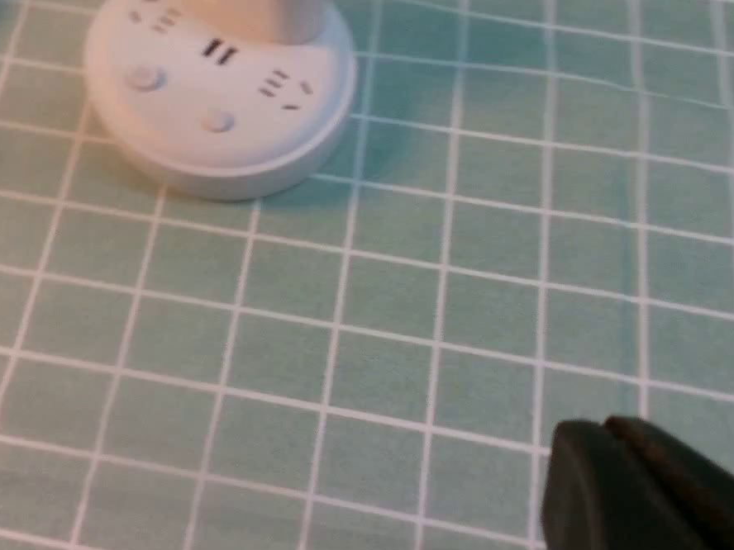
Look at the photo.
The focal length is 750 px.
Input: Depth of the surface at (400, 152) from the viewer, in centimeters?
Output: Approx. 38.9 cm.
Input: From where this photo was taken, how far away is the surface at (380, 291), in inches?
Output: Approx. 14.2 in.
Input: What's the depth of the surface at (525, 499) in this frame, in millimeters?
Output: Approx. 335 mm.
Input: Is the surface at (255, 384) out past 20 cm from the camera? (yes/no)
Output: Yes.
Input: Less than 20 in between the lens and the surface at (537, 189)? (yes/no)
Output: Yes.
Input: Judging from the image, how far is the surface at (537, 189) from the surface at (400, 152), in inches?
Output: Approx. 2.9 in.
